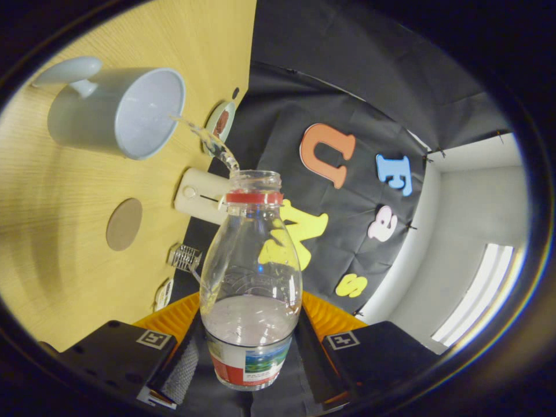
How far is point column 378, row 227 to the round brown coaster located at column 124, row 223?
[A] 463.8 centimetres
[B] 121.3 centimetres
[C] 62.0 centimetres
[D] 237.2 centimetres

[B]

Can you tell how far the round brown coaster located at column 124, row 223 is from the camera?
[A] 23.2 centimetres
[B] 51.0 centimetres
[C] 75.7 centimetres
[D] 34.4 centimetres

[A]

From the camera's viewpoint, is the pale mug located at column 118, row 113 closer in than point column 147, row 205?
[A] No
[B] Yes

[B]

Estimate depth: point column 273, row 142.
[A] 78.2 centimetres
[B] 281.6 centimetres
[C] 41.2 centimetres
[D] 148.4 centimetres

[A]

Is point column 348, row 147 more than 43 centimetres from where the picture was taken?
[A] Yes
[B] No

[A]

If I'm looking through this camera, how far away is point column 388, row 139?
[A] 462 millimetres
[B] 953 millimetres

[B]

